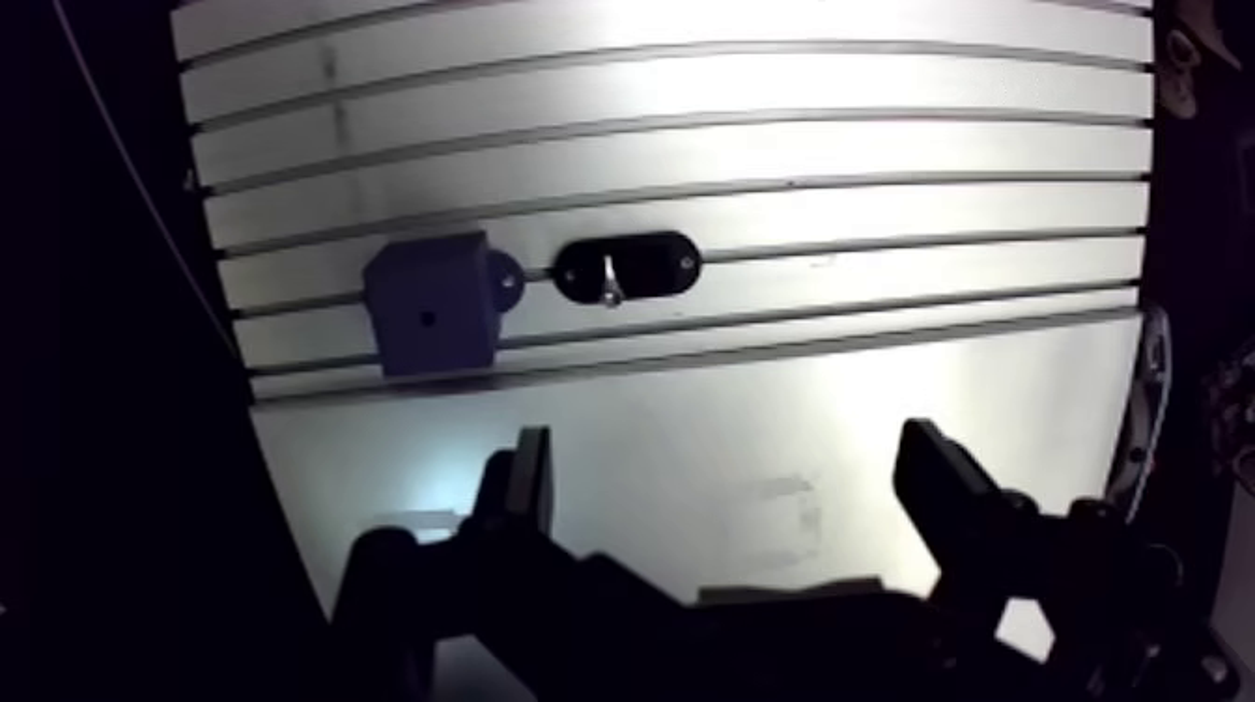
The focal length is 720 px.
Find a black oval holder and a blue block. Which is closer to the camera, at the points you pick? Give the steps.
Black oval holder: pixel (628, 267), depth ≈ 49.7 cm
Blue block: pixel (434, 308), depth ≈ 44.6 cm
Compare the depths: 44.6 < 49.7
Closer to the camera: blue block
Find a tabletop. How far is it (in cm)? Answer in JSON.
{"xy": [747, 114], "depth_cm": 47.8}
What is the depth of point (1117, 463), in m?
0.59
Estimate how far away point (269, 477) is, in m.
0.57
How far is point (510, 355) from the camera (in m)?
0.54
